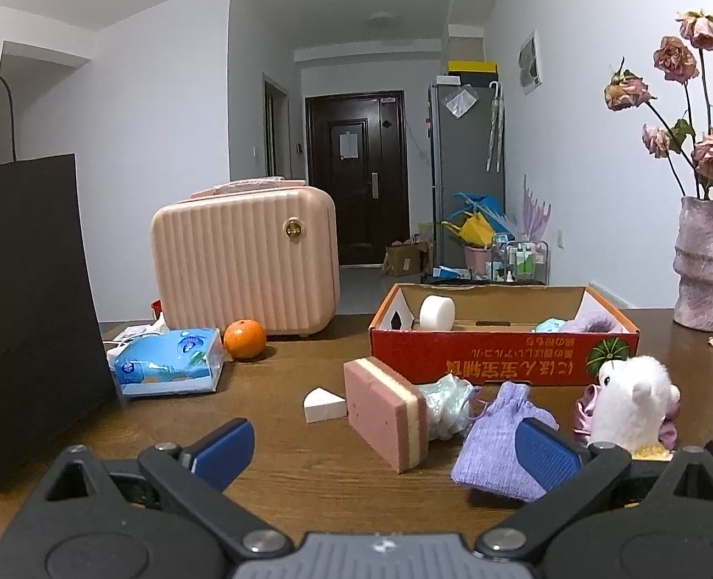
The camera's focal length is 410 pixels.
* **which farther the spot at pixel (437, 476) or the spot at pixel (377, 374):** The spot at pixel (377, 374).
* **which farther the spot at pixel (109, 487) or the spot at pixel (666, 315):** The spot at pixel (666, 315).
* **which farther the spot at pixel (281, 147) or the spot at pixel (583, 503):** The spot at pixel (281, 147).
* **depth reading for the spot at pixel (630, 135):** 110.0 centimetres.
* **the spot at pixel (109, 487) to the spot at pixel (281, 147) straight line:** 430.3 centimetres.
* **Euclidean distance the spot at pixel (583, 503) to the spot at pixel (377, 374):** 30.5 centimetres.
